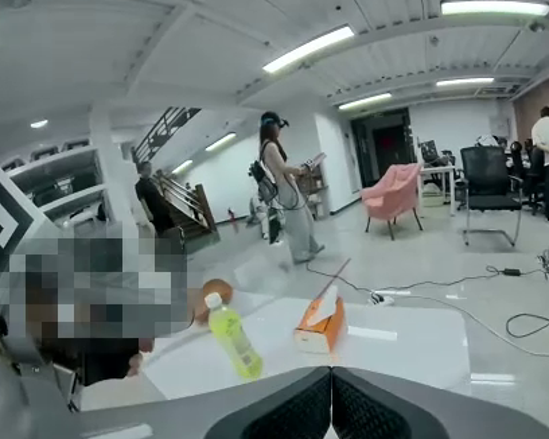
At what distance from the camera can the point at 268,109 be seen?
4.692m

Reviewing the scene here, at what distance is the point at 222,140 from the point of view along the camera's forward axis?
541.0 centimetres

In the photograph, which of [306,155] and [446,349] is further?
[306,155]

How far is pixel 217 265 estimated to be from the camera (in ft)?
10.335

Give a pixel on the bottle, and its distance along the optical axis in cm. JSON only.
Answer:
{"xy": [232, 337], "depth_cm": 37.4}

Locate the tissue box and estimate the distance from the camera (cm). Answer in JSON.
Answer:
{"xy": [323, 325], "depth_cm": 39.8}

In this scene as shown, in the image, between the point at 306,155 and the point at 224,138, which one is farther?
the point at 224,138

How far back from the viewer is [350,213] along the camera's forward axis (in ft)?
13.711

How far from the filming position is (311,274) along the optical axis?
1844mm

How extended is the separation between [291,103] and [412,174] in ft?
11.556

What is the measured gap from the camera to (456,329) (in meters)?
0.289

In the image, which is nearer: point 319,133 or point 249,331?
point 249,331

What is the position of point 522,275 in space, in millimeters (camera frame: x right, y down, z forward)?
(1649, 278, 691)

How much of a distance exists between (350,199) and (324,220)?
5.403ft

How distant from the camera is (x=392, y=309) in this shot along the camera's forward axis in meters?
0.451

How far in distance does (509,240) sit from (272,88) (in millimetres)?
4465

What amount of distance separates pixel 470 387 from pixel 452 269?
136.1cm

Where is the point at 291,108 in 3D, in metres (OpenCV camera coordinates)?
(0.282, -2.552, 4.617)

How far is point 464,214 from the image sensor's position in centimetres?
217.9
